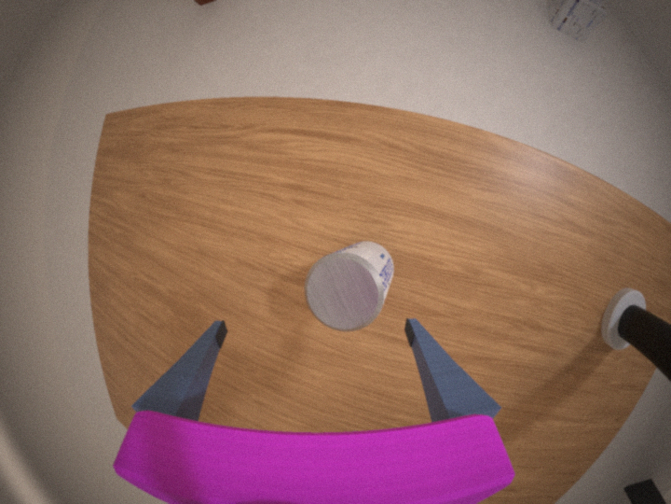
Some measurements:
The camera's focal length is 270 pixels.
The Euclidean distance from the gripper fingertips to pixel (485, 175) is 0.26m.
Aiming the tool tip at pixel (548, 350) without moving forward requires 0.30m to the right and 0.13m down.
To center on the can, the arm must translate right.
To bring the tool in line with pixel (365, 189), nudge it right.
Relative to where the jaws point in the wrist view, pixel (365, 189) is 0.03m up.
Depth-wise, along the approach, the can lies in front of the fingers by 0.05m.
